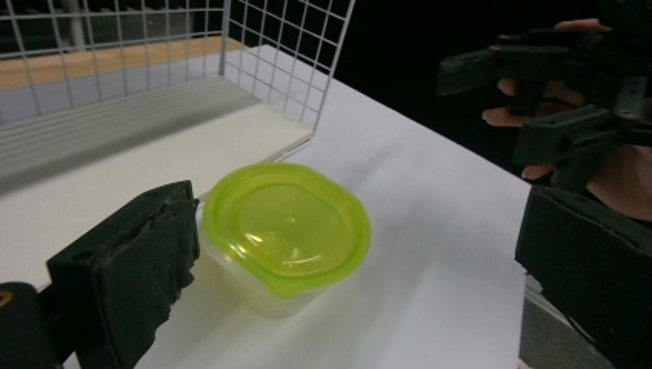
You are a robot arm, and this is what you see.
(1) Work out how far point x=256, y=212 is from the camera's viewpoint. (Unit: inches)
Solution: Approximately 8.4 in.
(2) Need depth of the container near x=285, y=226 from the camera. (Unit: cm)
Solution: Approximately 21.1 cm.
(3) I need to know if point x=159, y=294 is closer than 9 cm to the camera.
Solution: Yes.
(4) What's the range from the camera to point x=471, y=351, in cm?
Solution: Approximately 24.7 cm.
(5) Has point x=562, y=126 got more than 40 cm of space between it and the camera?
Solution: No.
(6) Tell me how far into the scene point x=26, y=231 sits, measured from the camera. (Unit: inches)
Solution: Approximately 8.0 in.
